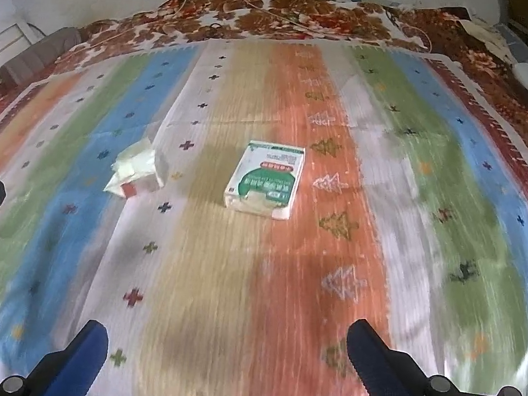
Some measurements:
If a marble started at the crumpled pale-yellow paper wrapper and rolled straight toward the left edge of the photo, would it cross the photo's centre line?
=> no
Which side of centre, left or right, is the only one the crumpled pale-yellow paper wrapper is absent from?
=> right
